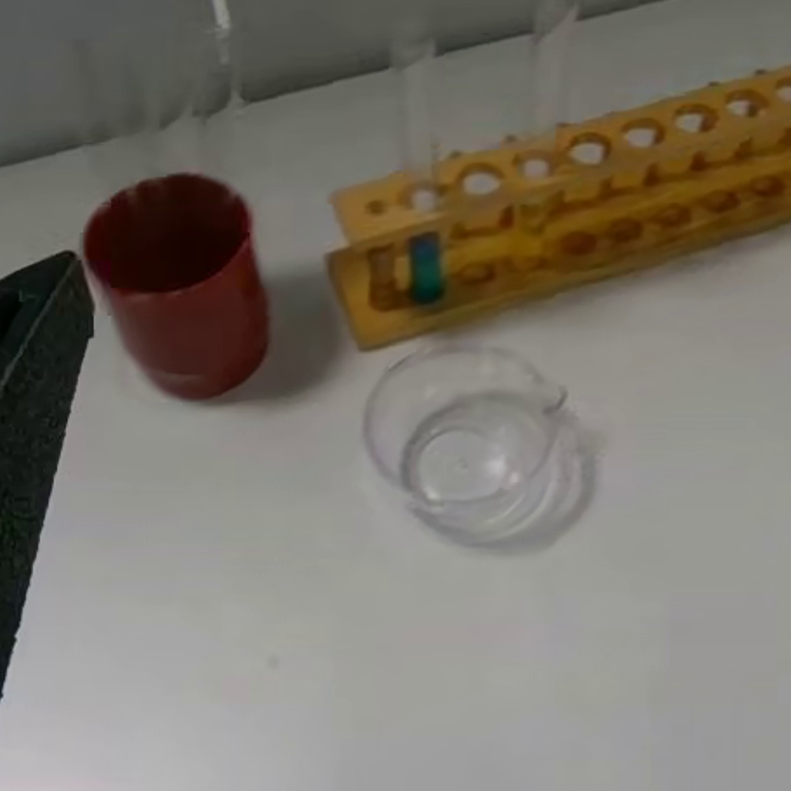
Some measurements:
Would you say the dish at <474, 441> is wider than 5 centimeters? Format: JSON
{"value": true}
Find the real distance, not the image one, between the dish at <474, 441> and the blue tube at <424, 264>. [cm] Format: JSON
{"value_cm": 9.6}
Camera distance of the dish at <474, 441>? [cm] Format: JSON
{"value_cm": 54.4}
